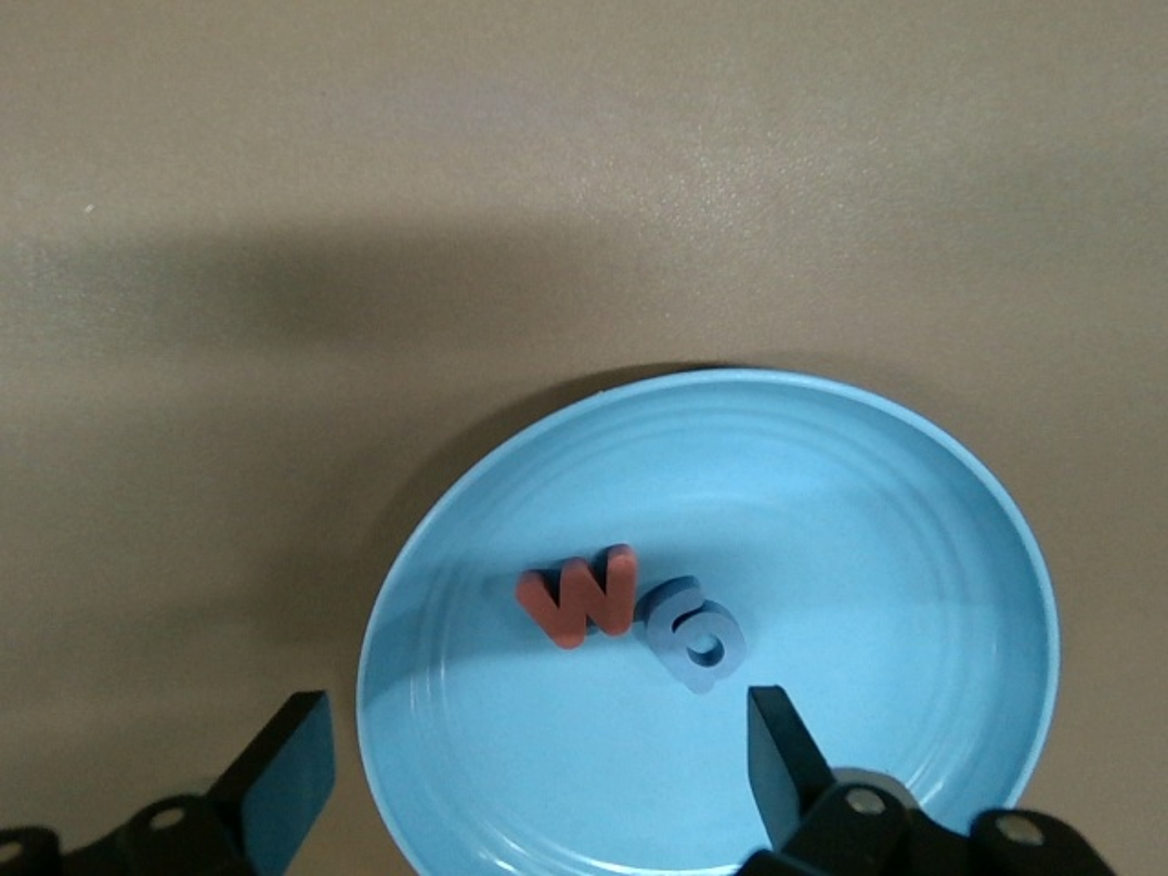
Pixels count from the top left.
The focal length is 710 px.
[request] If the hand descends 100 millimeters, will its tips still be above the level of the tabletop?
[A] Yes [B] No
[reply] [B]
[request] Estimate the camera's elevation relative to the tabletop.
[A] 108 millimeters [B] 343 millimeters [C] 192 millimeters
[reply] [C]
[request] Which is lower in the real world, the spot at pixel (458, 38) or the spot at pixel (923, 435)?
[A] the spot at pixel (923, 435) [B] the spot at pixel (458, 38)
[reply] [B]
